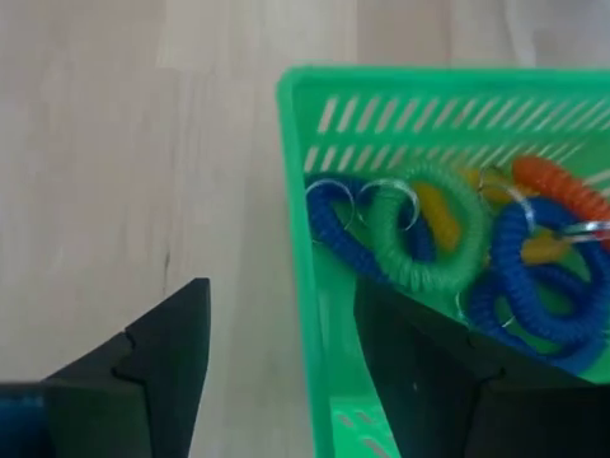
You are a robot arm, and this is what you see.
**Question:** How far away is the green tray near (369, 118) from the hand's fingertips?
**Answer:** 68 mm.

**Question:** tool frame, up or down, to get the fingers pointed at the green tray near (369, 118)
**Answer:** Up.

